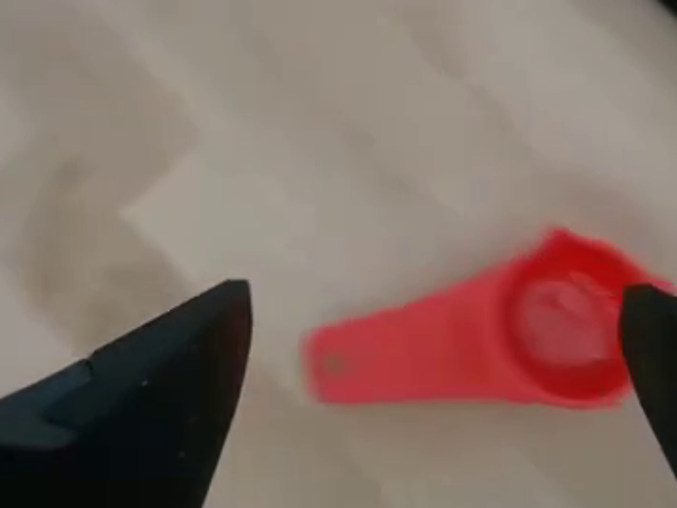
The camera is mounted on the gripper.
Q: How much distance separates the camera from the red cup at pixel (504,337) in cm? No need to be exact. Digits only.
A: 22
Q: Aligning with the red cup at pixel (504,337). Lateral correction? Vertical correction in cm? No need to be exact.
A: 4 to the right / 7 down
